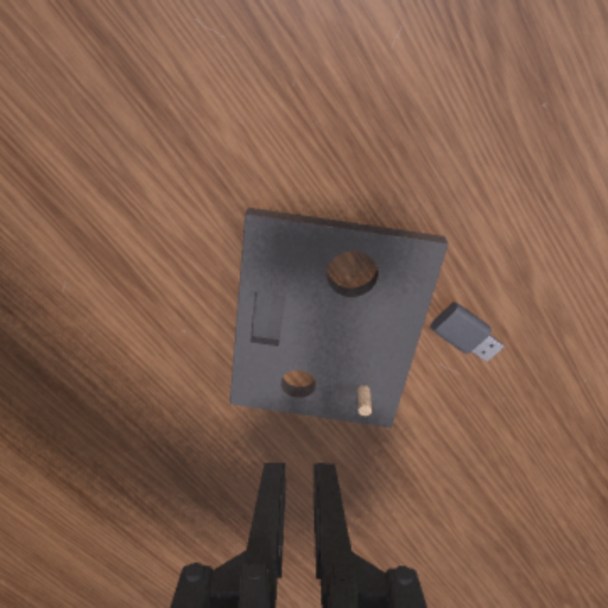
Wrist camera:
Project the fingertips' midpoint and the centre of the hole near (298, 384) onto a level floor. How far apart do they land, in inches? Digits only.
1.3
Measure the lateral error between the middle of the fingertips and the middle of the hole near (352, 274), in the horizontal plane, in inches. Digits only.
1.5
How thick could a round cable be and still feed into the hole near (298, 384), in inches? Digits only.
0.7
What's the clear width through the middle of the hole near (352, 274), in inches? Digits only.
0.9
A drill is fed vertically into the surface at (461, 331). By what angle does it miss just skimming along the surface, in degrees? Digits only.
90
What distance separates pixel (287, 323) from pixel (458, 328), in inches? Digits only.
3.3
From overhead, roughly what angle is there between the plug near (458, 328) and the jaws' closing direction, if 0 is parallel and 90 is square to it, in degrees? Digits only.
36
